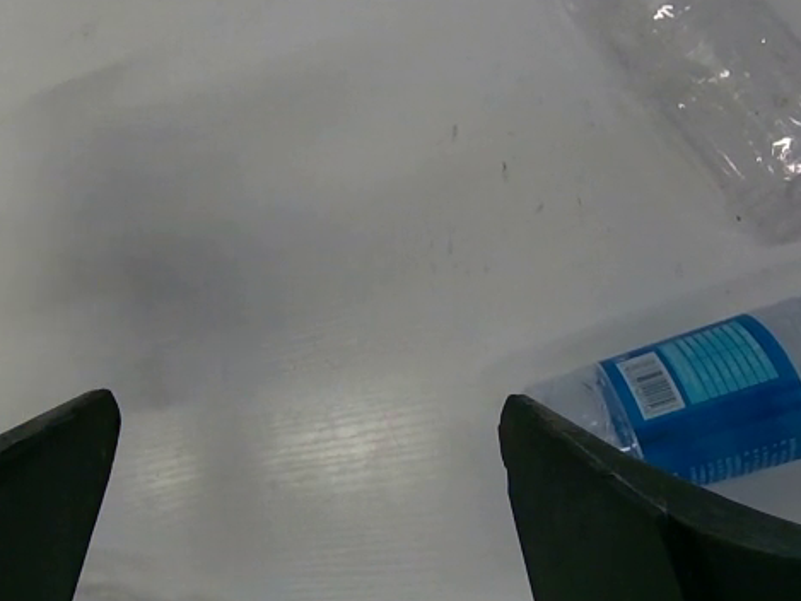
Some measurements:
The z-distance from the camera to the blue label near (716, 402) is 25.7 cm.
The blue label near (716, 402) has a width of 6.3 cm.
